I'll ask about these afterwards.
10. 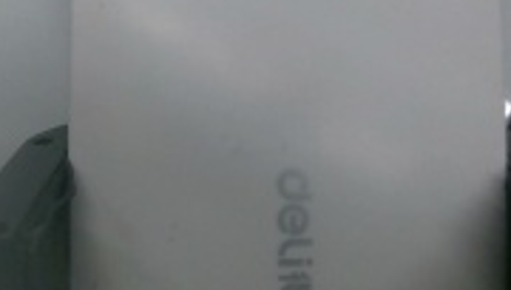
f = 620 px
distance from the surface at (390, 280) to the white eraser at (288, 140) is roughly 0.023 m
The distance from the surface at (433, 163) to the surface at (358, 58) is 0.017 m.
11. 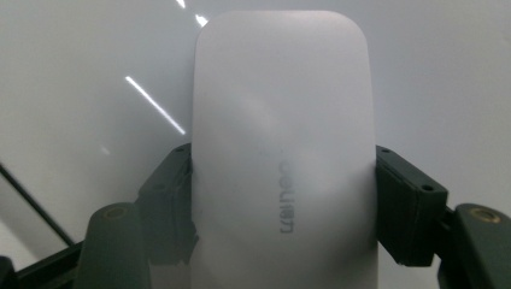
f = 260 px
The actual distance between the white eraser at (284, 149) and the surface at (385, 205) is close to 0.036 m.
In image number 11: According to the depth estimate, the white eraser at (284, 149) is 0.083 m from the camera.
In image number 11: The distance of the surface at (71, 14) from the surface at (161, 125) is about 0.064 m.
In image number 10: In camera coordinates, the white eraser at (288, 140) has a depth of 0.084 m.
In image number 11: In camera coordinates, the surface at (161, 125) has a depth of 0.114 m.
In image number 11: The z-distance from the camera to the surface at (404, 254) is 0.073 m.
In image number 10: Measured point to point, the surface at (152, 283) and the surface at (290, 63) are 0.035 m apart.
